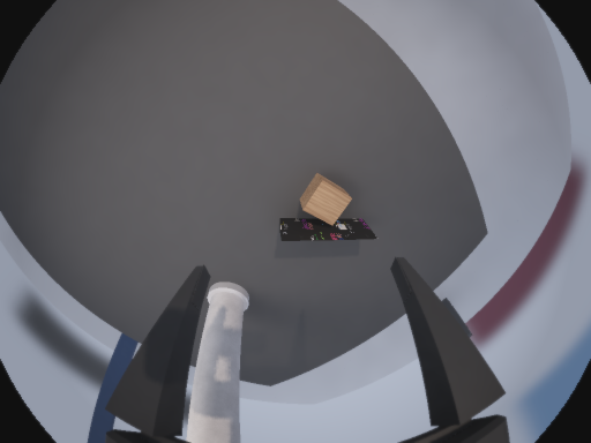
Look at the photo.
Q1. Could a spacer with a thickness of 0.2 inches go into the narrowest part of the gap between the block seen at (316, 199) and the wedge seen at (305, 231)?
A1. yes

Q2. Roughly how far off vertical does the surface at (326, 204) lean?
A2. about 90 degrees

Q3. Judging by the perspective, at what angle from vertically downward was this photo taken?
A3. about 29 degrees

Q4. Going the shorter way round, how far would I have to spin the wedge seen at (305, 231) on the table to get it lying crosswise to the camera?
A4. about 3 degrees

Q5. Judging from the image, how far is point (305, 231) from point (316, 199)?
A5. about 2.0 inches

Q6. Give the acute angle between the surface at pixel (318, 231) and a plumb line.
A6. about 0 degrees

